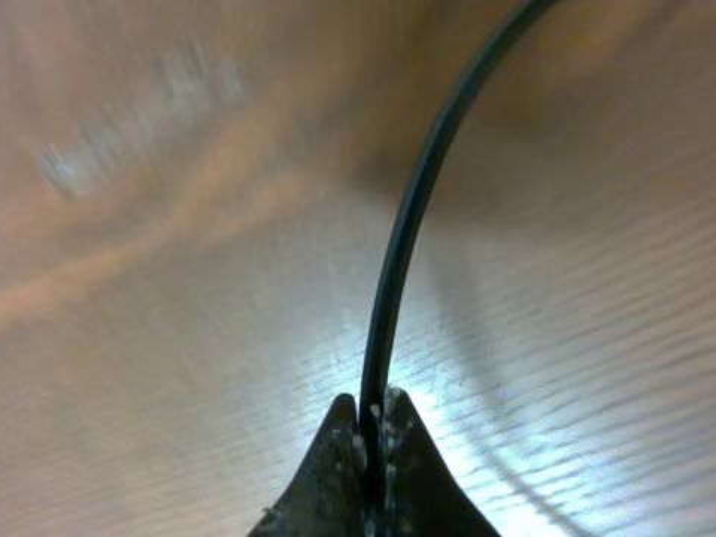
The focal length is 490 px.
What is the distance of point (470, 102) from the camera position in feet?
0.456

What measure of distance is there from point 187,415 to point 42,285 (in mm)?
75

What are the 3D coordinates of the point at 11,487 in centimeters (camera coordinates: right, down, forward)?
(-15.1, 9.5, 20.9)

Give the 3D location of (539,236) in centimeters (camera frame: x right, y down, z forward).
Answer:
(5.4, -1.0, 14.3)

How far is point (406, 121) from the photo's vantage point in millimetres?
144

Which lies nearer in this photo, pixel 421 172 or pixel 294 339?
pixel 421 172

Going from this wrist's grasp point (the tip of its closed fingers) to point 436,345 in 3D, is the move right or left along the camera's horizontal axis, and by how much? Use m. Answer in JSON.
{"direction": "right", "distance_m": 0.025}

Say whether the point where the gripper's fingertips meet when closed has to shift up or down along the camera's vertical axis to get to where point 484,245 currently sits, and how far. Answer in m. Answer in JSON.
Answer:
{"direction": "up", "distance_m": 0.041}

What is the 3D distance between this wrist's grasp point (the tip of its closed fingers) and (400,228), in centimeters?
7.1

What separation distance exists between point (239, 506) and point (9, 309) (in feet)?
0.390

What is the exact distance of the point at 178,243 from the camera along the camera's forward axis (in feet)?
0.552

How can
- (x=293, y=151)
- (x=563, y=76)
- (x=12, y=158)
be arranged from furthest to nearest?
1. (x=12, y=158)
2. (x=293, y=151)
3. (x=563, y=76)

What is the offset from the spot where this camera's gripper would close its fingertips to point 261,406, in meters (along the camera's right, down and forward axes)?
(-0.035, 0.015, 0.079)

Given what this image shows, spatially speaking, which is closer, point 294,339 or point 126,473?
point 294,339

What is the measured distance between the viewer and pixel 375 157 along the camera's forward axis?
0.486ft

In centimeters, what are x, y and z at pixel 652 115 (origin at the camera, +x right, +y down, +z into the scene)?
(8.0, -4.2, 13.0)

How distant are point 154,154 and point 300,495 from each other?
0.138 metres

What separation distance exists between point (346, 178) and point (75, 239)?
0.105 m

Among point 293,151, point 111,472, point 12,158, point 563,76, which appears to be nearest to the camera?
point 563,76

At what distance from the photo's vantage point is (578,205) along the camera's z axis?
0.455 feet

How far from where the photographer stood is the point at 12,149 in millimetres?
175

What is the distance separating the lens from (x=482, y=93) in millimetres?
138

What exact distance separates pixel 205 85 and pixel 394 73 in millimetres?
61

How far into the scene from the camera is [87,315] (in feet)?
0.599

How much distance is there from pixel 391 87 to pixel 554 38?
0.152 feet

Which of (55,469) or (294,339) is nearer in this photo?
(294,339)

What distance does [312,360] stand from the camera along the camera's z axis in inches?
6.55
